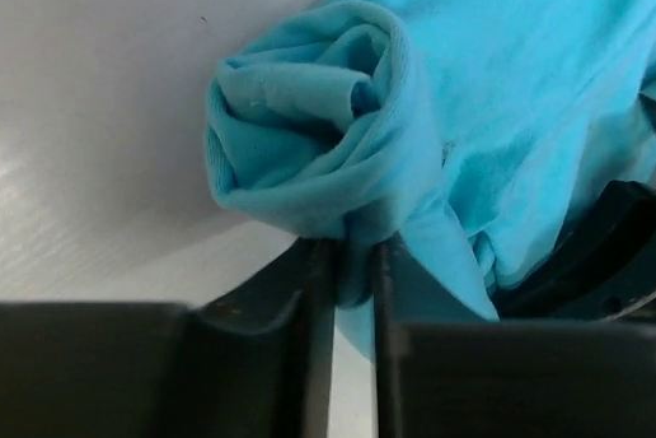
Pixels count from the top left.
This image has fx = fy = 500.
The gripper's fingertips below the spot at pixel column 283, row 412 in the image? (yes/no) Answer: no
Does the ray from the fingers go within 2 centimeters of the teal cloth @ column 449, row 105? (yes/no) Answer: no
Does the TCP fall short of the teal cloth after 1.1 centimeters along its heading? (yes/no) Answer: yes
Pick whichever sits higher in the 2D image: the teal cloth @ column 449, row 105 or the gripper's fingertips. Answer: the teal cloth @ column 449, row 105
